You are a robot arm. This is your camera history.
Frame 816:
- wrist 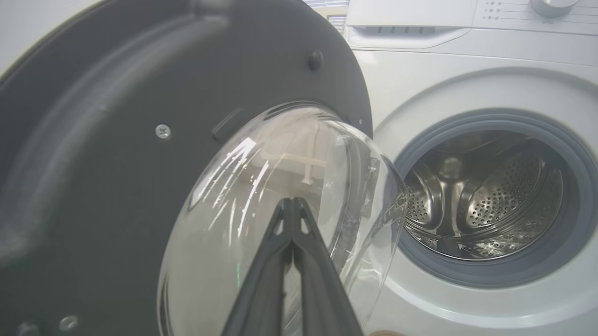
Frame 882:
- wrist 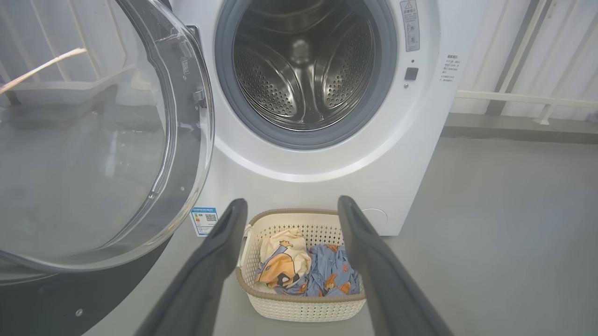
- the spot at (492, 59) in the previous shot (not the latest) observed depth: 0.318 meters
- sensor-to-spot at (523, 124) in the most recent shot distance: 1.330 meters
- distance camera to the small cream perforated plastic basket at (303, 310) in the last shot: 0.415 meters
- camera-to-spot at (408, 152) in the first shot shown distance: 0.400 meters
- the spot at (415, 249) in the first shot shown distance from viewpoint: 0.450 meters
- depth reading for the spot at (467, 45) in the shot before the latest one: 0.329 meters
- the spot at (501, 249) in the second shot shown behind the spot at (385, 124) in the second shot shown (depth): 0.156 meters
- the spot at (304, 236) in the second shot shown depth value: 0.597 meters
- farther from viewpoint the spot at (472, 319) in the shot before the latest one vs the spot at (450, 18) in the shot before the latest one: The spot at (472, 319) in the shot before the latest one
